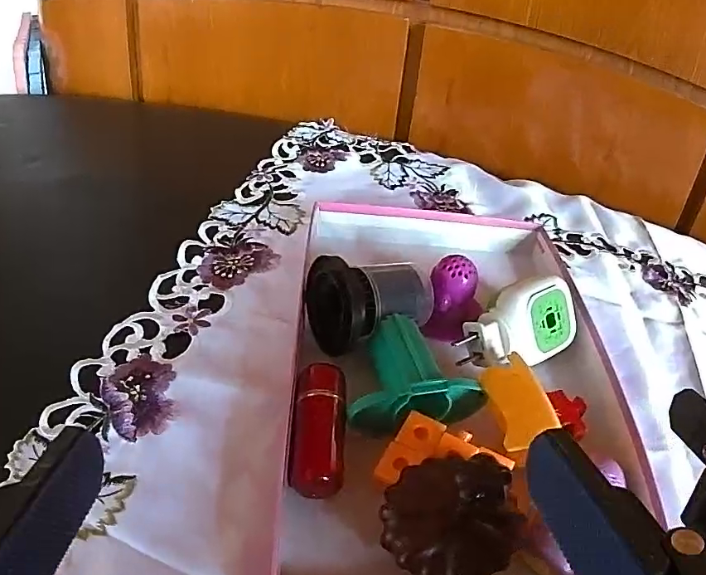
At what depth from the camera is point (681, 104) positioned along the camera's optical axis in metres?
0.47

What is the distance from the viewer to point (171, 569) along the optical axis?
196 mm

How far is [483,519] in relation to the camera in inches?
7.00

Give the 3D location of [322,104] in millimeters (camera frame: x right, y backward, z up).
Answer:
(-35, -606, 228)

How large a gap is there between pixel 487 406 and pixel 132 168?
413mm

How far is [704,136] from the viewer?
48.1 centimetres

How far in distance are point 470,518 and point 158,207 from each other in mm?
367

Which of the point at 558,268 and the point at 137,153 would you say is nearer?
the point at 558,268

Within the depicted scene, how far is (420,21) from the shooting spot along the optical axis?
51.3cm

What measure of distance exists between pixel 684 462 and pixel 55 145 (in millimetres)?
687

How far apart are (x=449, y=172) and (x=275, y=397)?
33.1 cm

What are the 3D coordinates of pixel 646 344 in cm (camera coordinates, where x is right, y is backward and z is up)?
(23.2, -35.3, -4.5)

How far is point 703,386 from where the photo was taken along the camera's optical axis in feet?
1.07

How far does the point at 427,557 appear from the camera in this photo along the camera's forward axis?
183mm

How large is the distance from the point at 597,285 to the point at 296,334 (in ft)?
0.89

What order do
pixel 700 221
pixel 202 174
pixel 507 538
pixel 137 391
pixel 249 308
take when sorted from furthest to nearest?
pixel 700 221
pixel 202 174
pixel 249 308
pixel 137 391
pixel 507 538

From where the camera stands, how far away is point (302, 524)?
0.22 m

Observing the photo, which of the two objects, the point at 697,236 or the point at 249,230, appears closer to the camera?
the point at 249,230

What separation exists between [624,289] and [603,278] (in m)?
0.02

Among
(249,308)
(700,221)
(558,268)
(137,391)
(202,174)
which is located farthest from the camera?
(700,221)

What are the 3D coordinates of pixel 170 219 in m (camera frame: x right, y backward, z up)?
(-0.155, -0.413, 0.058)

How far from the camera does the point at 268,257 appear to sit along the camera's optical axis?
1.246 ft

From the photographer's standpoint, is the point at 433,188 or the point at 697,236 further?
the point at 697,236
